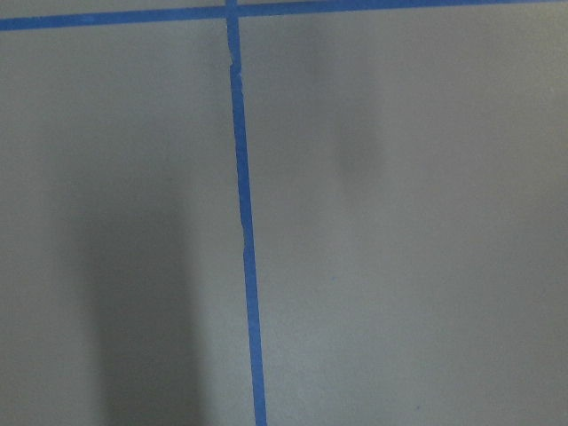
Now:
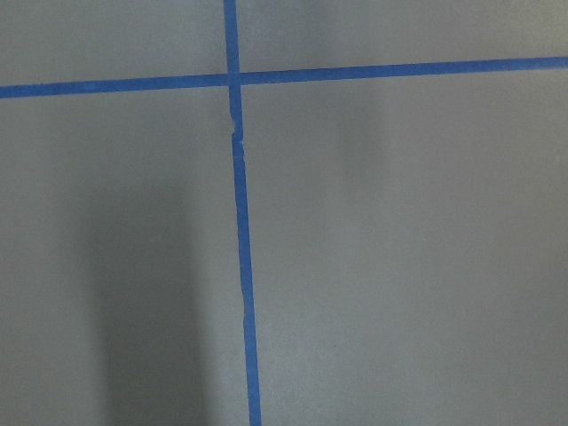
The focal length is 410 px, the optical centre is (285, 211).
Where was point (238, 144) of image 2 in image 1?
[236, 76]
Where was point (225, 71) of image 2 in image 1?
[223, 3]
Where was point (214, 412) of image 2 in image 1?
[214, 342]
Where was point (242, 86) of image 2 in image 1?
[240, 18]
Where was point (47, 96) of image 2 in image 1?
[47, 28]
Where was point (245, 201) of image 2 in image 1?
[243, 133]
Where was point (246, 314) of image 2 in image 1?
[245, 245]
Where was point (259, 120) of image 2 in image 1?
[257, 52]
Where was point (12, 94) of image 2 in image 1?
[12, 27]
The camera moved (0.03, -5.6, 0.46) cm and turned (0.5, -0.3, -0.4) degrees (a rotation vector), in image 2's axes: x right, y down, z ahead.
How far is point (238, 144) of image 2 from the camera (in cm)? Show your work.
In image 1: (236, 76)
Lens distortion: small
Corrected for the turn = (236, 76) rotated by (-0.5, 0.3, 0.4) degrees = (239, 80)
Disparity in y = 80 - 144 = -64 px
Pixels from centre = 80 - 211 = -131 px
Depth = (focal length · move down - pixels from centre · move ahead) / disparity = (410 · (-5.6) - (-131) · 0.46) / (-64) = (-2296 - (-60.26)) / (-64) = -2235.74 / (-64) = 34.9 cm
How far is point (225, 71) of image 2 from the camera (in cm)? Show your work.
In image 1: (223, 3)
Lens distortion: small
Corrected for the turn = (223, 3) rotated by (-0.5, 0.3, 0.4) degrees = (227, 7)
Disparity in y = 7 - 71 = -64 px
Pixels from centre = 7 - 211 = -204 px
Depth = (focal length · move down - pixels from centre · move ahead) / disparity = (410 · (-5.6) - (-204) · 0.46) / (-64) = (-2296 - (-93.84)) / (-64) = -2202.16 / (-64) = 34.4 cm
